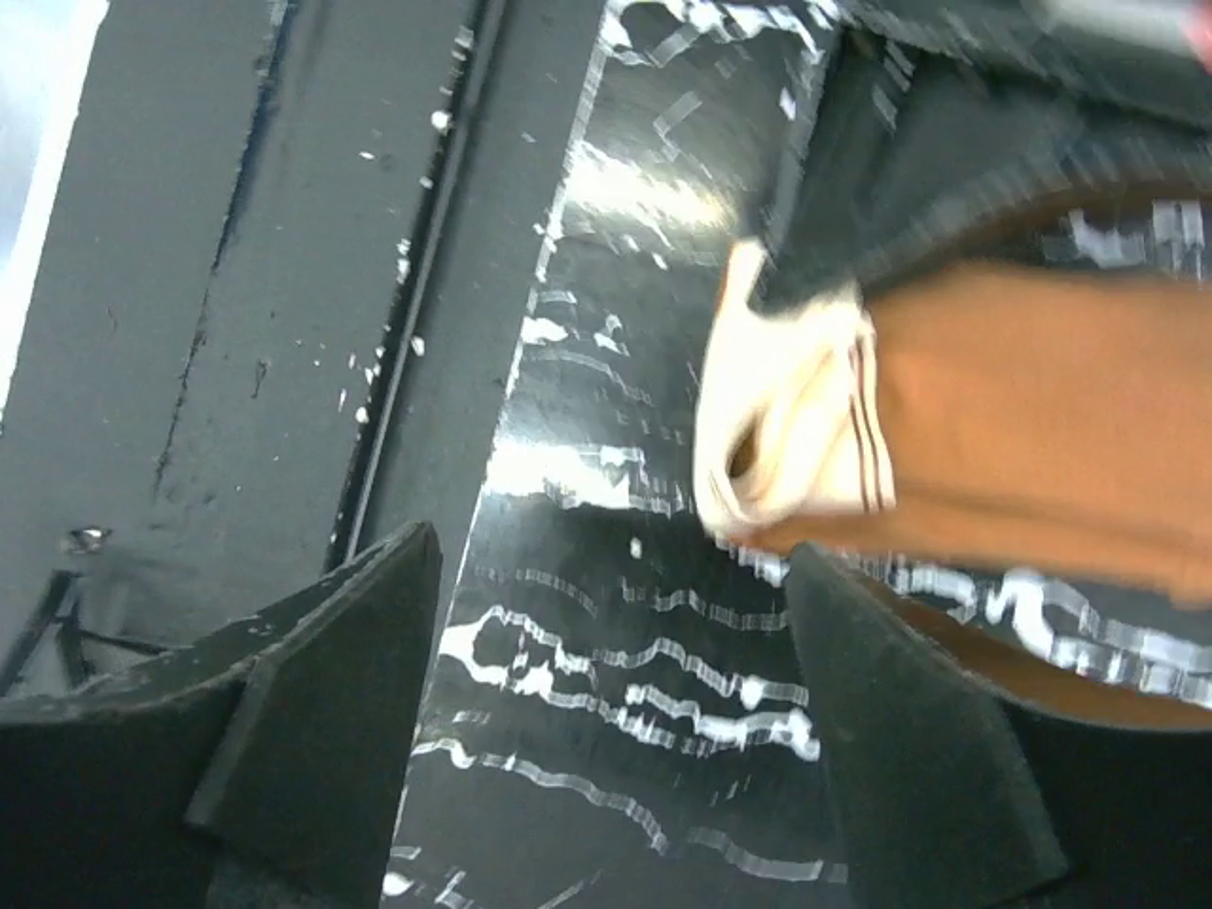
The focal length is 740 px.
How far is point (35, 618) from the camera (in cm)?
24.1
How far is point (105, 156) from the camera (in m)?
0.242
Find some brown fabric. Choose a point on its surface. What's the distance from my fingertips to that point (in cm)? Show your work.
Where the fingertips would meet: at (604, 559), depth: about 14.9 cm
Brown fabric: at (1046, 396), depth: about 21.5 cm
Forward = object depth - fingertip depth = 21.5 - 14.9 = 6.6 cm
Right of the fingertips: about 12.8 cm
Down from the fingertips: about -3.9 cm
Distance = sqrt(forward^2 + right^2 + down^2) = sqrt(6.6^2 + 12.8^2 + (-3.9)^2) = 14.9 cm
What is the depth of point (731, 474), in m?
0.203
